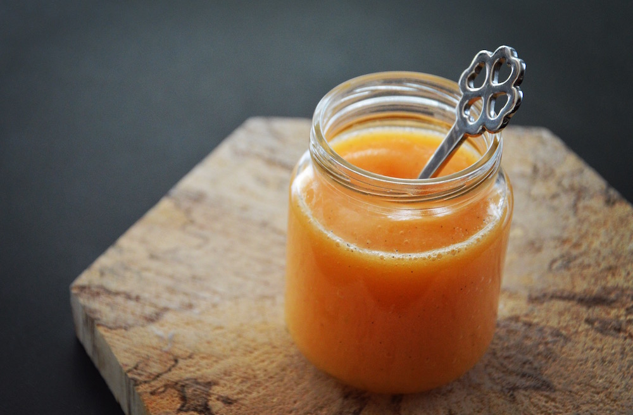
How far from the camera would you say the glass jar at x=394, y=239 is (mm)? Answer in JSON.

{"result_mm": 352}

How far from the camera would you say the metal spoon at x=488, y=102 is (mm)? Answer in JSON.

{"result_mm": 348}

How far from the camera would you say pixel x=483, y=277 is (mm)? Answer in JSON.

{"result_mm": 366}

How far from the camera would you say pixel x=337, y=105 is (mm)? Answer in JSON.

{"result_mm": 381}

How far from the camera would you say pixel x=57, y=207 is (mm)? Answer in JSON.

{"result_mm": 495}

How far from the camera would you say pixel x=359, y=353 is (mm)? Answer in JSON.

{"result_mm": 374}

